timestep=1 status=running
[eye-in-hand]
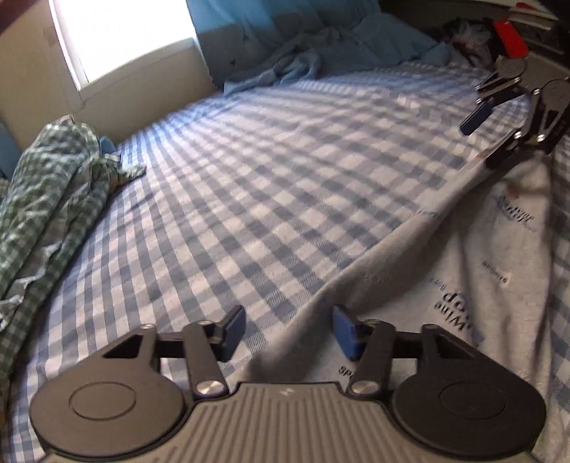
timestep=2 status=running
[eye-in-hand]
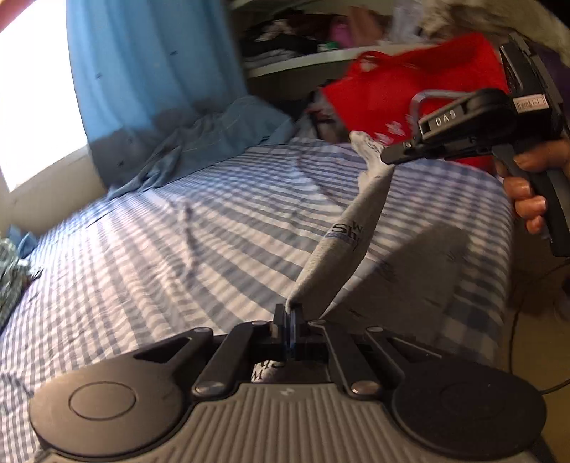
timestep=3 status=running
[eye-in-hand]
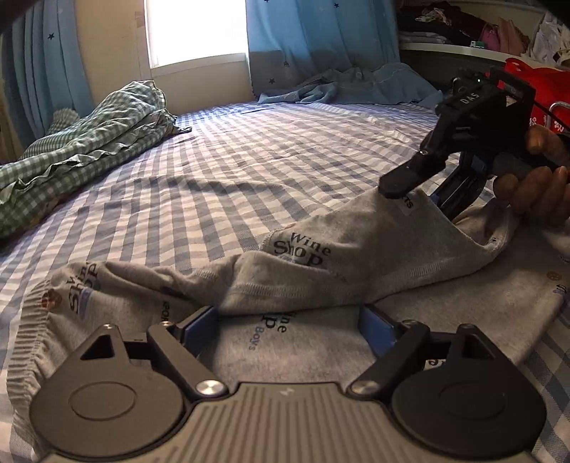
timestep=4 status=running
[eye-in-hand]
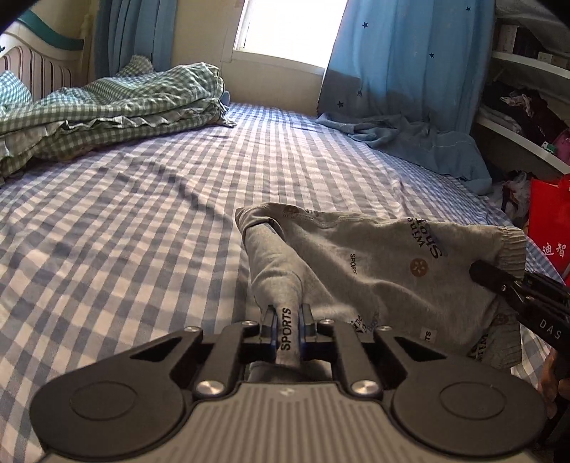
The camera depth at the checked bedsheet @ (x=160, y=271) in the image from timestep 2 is 45.9 centimeters.
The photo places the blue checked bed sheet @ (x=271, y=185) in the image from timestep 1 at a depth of 29.9 centimeters.
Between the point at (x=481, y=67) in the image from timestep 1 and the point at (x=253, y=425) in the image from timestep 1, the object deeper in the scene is the point at (x=481, y=67) in the image from timestep 1.
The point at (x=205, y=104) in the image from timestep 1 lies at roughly 77.4 centimeters from the camera.
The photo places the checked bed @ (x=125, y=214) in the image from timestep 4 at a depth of 33.5 centimeters.
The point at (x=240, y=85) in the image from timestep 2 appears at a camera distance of 122.6 centimeters.
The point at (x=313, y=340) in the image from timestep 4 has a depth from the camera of 9.8 centimeters.
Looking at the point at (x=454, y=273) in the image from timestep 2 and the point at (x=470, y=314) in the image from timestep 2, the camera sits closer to the point at (x=470, y=314) in the image from timestep 2.
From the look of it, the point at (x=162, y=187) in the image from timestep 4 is 41.6 centimeters from the camera.
